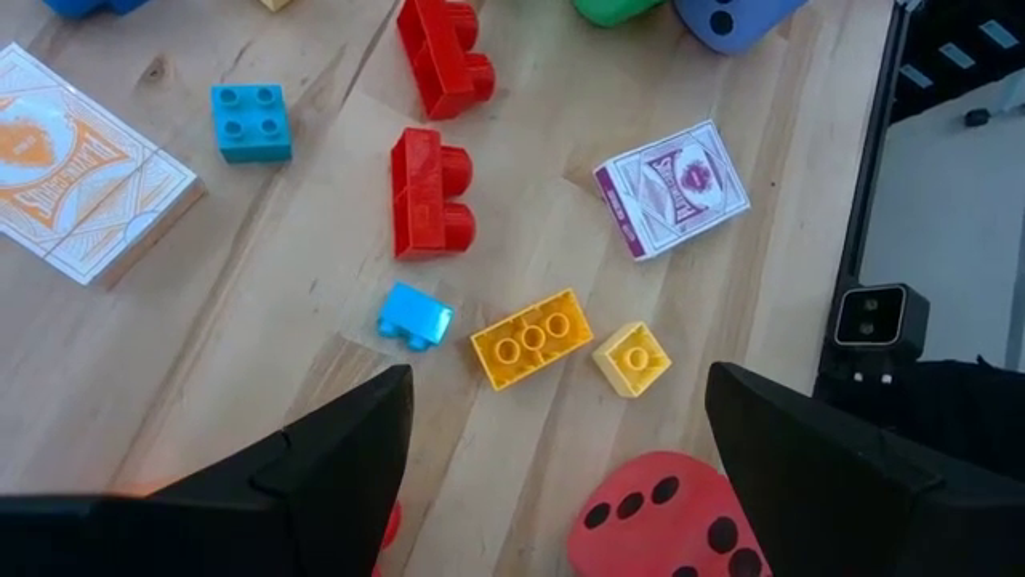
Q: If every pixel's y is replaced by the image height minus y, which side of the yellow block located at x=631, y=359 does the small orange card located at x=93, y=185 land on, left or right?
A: left
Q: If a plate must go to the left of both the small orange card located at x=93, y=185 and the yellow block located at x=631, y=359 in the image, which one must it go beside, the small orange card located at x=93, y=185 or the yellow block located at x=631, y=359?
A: the small orange card
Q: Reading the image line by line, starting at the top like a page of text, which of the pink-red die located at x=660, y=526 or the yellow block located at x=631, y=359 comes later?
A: the pink-red die
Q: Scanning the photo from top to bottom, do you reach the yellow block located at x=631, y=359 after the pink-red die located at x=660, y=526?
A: no
